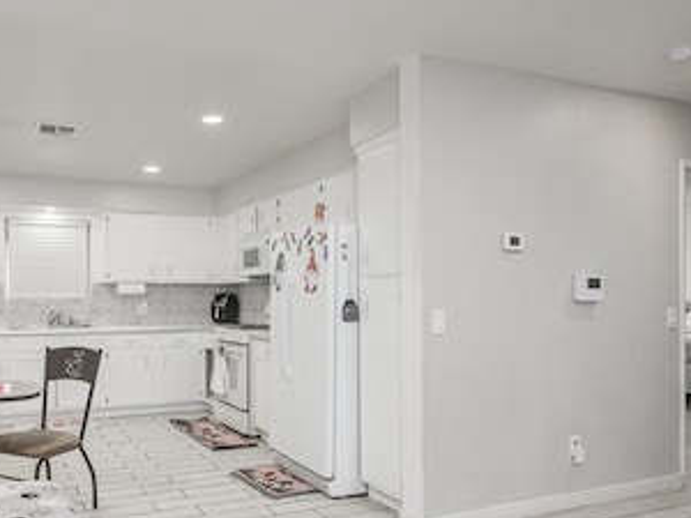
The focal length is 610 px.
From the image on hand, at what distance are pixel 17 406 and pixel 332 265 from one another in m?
4.01

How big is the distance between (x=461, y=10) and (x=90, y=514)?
3.37 metres

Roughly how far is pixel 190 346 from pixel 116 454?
81.5 inches

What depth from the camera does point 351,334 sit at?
4.02 meters

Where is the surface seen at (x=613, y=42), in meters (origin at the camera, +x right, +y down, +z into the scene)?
(1.33, -1.10, 3.51)

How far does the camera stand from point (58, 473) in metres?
4.06

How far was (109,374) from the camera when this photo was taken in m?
6.10

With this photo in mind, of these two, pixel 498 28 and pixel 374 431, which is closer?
pixel 498 28

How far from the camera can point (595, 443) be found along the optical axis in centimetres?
402

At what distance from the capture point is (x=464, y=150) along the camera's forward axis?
11.8 feet

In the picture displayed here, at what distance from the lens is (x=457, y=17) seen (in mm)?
3074

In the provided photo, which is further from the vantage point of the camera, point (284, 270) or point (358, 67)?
point (284, 270)

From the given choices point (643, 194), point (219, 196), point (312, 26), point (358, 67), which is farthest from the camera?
point (219, 196)

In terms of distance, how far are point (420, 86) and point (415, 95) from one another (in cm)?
5

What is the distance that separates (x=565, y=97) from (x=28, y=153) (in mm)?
4292

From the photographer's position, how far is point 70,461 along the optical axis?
440 centimetres

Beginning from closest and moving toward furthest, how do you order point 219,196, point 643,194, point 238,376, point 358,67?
point 358,67 < point 643,194 < point 238,376 < point 219,196

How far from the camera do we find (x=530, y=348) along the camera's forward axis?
3.79 m

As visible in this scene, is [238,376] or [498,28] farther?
[238,376]

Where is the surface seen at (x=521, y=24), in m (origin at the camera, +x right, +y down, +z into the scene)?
(0.80, -1.12, 3.20)

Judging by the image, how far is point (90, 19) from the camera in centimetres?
277

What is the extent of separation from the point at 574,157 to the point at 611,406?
1.57 metres

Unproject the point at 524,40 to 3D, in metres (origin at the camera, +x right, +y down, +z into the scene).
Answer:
(0.86, -1.10, 3.40)
